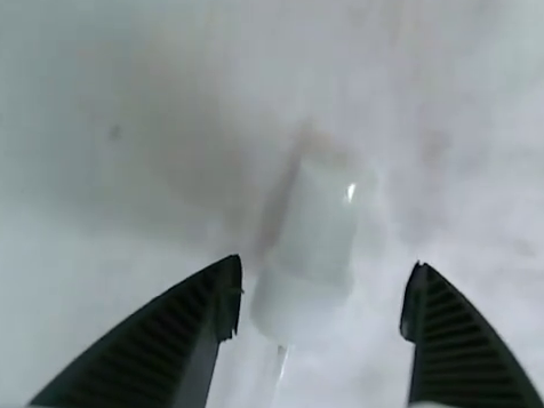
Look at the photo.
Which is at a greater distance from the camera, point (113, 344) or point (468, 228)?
Point (468, 228)
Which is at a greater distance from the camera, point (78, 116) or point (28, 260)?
Point (28, 260)
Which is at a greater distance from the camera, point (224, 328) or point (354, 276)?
Point (354, 276)
